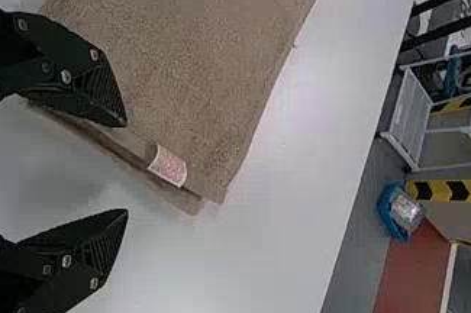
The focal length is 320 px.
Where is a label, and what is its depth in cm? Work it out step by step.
Position in the image: (167, 165)
Endpoints: (161, 179), (176, 155)
Span in the image = √((176 - 161)² + (179 - 155)²) = 28 px
Actual span ≈ 1.9 cm
Depth = focal length × actual span / span in the image = 320 × 1.9 / 28 = 21.7 cm
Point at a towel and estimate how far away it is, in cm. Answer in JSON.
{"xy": [194, 74], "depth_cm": 24.6}
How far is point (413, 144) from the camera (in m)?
2.009
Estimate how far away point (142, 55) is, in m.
0.223
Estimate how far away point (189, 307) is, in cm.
23.7
